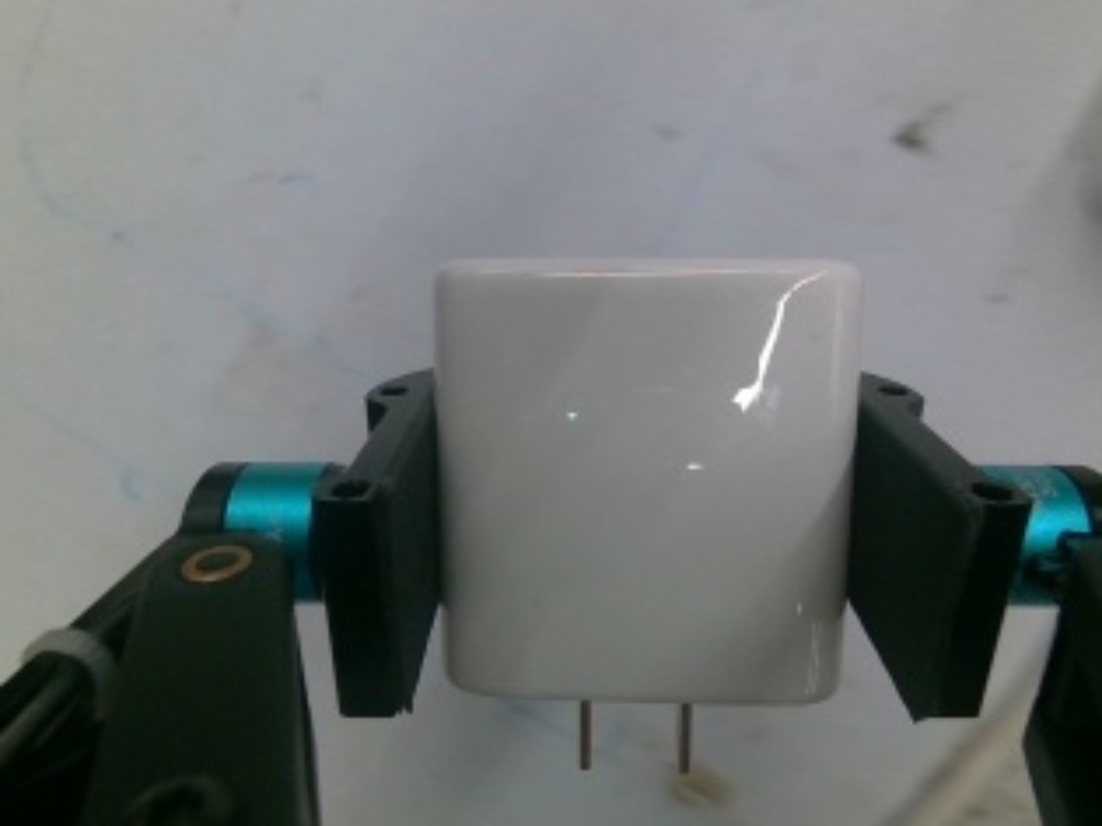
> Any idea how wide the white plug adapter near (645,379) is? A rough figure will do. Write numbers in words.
Five centimetres.
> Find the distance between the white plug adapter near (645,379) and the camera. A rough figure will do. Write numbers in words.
Nine centimetres.
